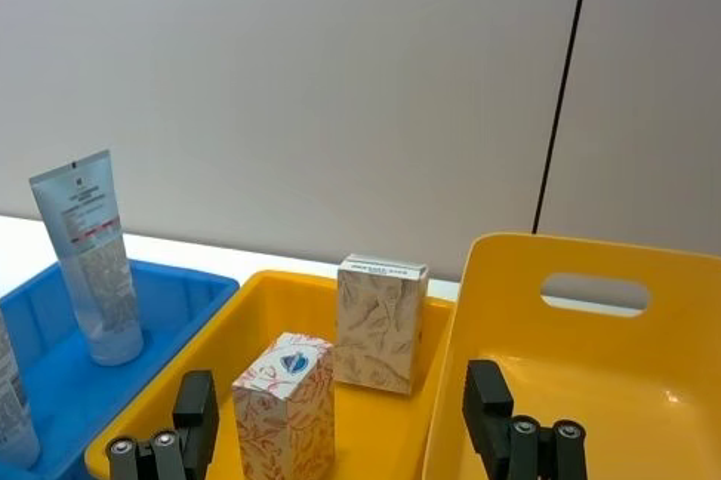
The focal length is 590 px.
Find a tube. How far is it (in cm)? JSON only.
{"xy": [73, 194], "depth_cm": 43.4}
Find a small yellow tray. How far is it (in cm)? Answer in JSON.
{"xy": [379, 424], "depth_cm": 44.4}
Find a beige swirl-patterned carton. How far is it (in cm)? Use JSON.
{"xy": [283, 397], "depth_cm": 31.7}
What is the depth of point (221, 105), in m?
0.620
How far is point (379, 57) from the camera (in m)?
0.544
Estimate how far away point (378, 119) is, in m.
0.576
